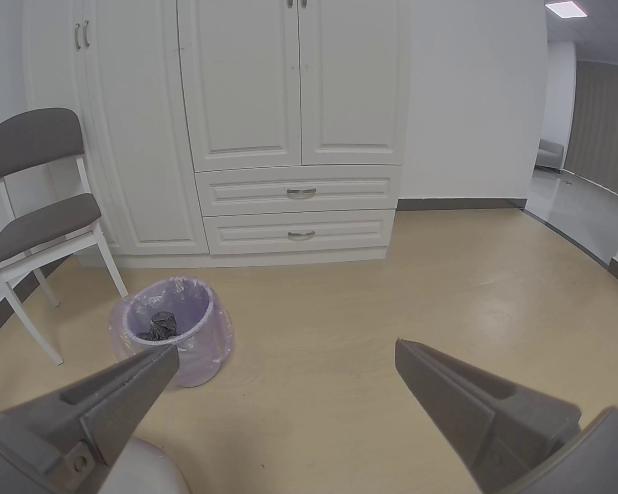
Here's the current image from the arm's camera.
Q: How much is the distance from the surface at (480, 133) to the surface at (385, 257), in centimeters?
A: It comes to 119.3 centimeters.
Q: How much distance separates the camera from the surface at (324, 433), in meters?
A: Maybe 0.482 meters.
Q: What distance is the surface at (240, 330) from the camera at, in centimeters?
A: That's 74.0 centimeters.
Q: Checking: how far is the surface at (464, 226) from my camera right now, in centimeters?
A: Somewhere near 143.5 centimeters.
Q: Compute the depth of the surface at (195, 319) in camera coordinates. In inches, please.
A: Estimated at 23.0 inches.
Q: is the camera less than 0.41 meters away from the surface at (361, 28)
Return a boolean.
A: False
